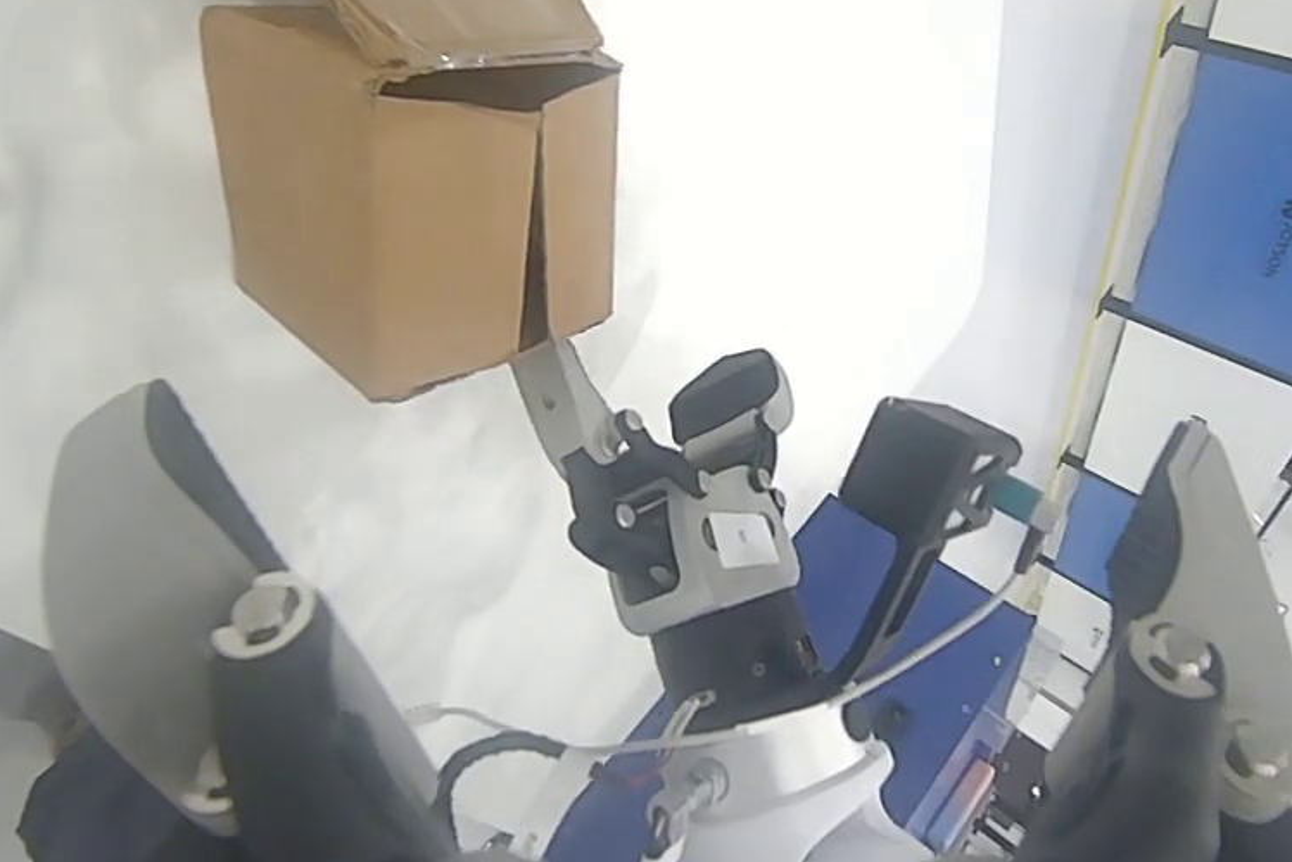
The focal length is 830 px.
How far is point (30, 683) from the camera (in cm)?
89.9
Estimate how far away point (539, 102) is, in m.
0.209
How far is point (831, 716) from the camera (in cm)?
26.6
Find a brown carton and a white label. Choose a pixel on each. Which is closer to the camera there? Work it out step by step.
Brown carton: pixel (418, 137), depth ~ 18.5 cm
White label: pixel (741, 543), depth ~ 29.8 cm
Compare the depths: 18.5 < 29.8
Answer: brown carton
